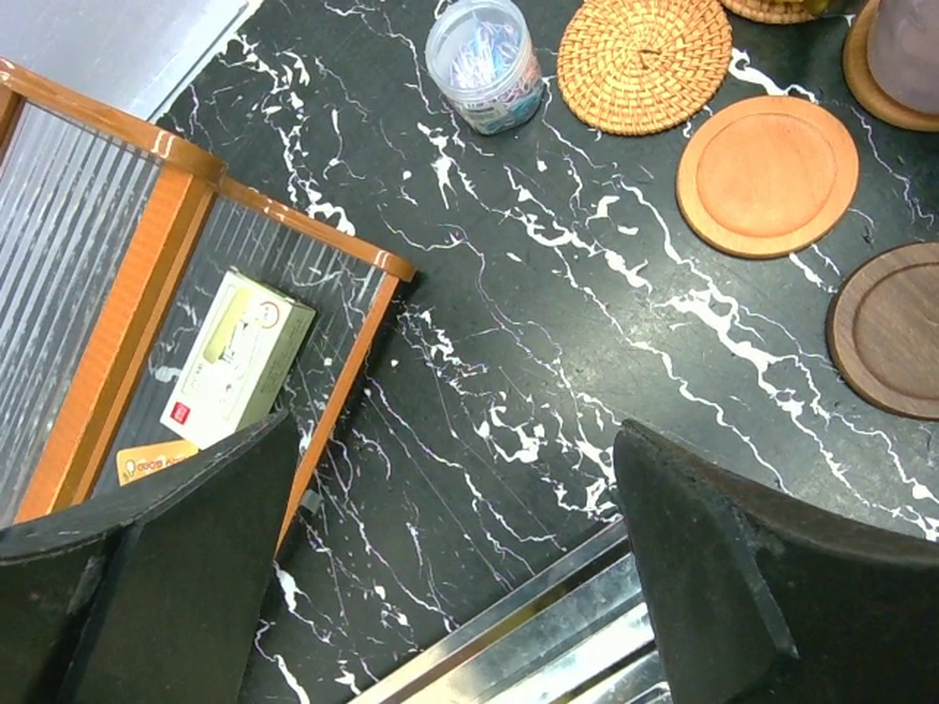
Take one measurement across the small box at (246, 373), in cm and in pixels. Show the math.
Real size ≈ 6.1 cm
Opposite edges: (192, 348), (279, 388)
Size in pixels = √((279 − 192)² + (388 − 348)²) = 96 px
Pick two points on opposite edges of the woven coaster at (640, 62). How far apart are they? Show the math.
Real size ≈ 9.7 cm
Opposite edges: (558, 67), (726, 67)
Size in pixels = 726 − 558 = 168 px
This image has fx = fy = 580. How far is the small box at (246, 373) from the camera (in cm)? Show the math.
Depth = focal length × real size / size in pixels = 580 × 6.1 / 96 = 36.9 cm
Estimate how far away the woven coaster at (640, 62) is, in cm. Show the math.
Depth = focal length × real size / size in pixels = 580 × 9.7 / 168 = 33.5 cm
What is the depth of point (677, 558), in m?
0.10
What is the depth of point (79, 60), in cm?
41.8
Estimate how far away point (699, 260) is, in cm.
32.4
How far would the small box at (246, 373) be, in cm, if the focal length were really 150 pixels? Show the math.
Depth = focal length × real size / size in pixels = 150 × 6.1 / 96 = 9.5 cm
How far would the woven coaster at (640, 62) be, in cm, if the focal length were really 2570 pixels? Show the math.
Depth = focal length × real size / size in pixels = 2570 × 9.7 / 168 = 148.4 cm
